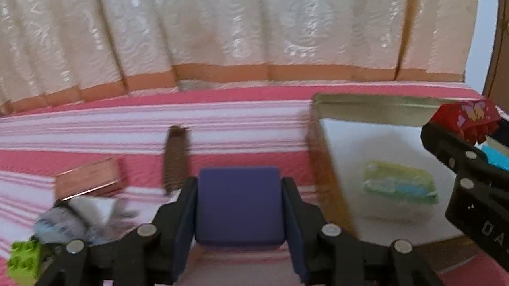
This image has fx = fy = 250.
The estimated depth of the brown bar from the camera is 0.237 metres.
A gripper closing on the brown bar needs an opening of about 0.028 metres.
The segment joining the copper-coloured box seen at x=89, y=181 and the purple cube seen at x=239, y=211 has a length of 0.178 metres.
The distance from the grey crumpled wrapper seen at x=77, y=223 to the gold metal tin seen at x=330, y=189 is 0.180 metres.
